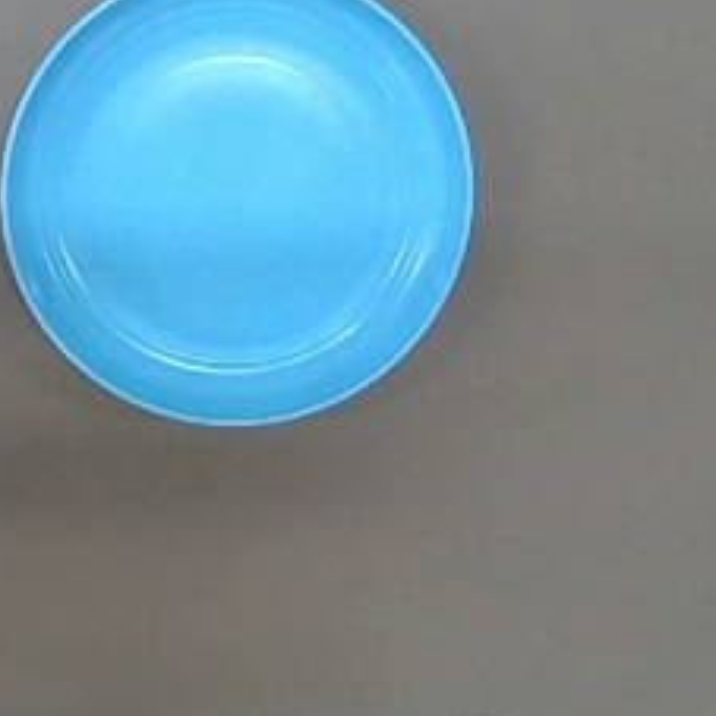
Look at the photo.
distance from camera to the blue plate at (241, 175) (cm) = 53
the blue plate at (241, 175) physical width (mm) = 197
